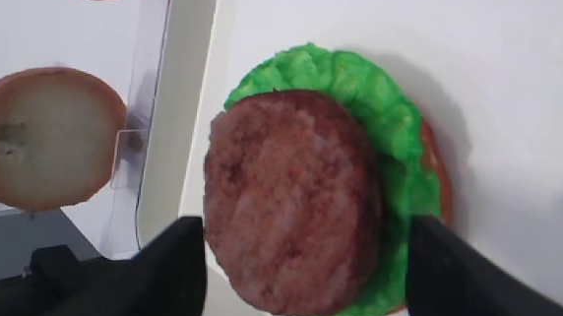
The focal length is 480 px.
- how much left or right till im lined up with the patty at <291, 200>
Give it in inches.
- Left 0.2in.
- What forward advance puts the fingertips level with the patty at <291, 200> in inches?
- 1.5in.
